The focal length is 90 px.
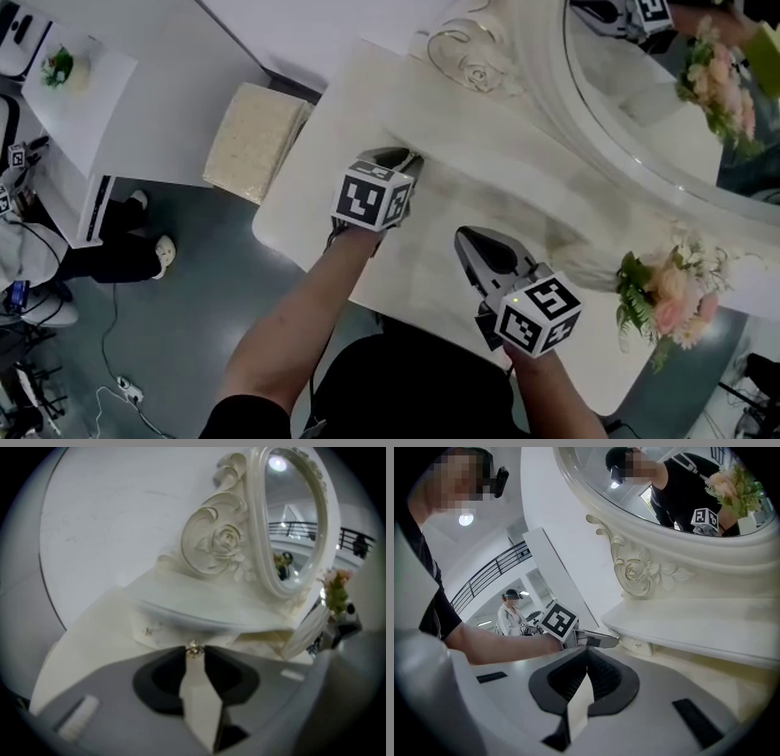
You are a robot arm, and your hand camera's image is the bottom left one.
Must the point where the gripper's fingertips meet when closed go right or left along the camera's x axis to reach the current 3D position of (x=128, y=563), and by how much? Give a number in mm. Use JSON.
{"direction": "left", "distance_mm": 162}

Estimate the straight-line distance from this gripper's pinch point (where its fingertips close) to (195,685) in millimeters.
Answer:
100

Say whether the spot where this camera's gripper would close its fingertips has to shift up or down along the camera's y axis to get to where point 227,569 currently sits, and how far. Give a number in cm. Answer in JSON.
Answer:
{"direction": "up", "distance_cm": 12.6}

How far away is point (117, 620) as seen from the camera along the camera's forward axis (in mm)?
164

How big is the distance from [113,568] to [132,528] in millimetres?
110

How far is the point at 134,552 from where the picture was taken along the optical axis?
171mm

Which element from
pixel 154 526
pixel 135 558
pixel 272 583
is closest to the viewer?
pixel 154 526

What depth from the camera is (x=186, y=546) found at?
153mm

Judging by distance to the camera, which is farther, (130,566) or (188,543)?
(130,566)

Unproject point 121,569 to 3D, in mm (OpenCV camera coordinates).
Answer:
(-179, -79, 185)

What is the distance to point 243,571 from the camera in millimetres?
197

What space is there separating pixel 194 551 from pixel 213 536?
0.150 feet

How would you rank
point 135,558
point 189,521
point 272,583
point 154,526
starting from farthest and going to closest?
point 272,583, point 135,558, point 154,526, point 189,521

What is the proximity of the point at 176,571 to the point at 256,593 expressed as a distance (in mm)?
233

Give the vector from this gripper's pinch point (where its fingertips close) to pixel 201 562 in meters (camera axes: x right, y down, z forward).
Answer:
(0.009, -0.132, 0.064)

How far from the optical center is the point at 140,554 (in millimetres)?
176

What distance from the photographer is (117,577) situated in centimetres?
19.3

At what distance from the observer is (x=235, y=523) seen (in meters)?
0.138

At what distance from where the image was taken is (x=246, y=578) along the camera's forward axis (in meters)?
0.208

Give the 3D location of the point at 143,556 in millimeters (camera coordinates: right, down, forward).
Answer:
(-113, -102, 179)

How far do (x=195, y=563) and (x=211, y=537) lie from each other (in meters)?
0.058

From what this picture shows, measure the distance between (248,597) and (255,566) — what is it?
93mm

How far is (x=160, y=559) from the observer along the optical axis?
0.166 m

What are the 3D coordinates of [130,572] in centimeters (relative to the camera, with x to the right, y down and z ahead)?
(-15.4, -7.2, 19.1)

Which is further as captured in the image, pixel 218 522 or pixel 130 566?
pixel 130 566

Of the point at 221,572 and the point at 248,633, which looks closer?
the point at 221,572
